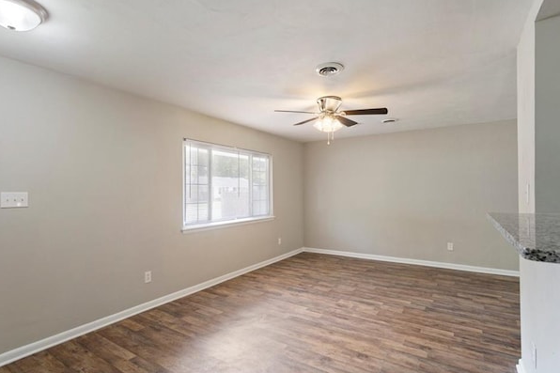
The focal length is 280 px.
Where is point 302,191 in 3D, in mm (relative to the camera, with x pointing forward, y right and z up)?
(6247, 480, -101)

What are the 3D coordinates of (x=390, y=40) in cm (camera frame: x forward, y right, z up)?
(200, 78, 103)

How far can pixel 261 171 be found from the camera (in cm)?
521

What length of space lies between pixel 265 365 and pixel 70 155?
2.48m

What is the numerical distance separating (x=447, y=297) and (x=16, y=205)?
14.9ft

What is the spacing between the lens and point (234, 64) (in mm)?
2346

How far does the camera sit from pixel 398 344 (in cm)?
246

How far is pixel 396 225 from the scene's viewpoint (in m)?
5.26

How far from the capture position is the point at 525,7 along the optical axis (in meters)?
1.66

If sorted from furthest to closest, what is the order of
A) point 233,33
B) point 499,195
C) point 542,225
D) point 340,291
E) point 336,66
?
1. point 499,195
2. point 340,291
3. point 336,66
4. point 233,33
5. point 542,225

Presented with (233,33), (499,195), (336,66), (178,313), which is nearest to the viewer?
(233,33)

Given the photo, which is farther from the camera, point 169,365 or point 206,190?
point 206,190

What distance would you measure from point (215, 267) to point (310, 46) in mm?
3166

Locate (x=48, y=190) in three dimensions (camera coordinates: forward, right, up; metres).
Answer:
(2.41, -2.01, -0.03)

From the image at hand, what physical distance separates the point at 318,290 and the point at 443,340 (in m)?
1.57

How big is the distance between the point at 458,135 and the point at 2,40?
18.5ft

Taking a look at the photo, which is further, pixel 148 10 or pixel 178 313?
pixel 178 313

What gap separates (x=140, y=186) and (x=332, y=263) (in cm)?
353

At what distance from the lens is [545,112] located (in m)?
1.62

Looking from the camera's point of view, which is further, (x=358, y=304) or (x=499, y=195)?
(x=499, y=195)

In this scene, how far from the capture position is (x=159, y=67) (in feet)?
7.81

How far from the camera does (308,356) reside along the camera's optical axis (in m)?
2.29

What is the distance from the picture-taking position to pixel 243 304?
3311 mm
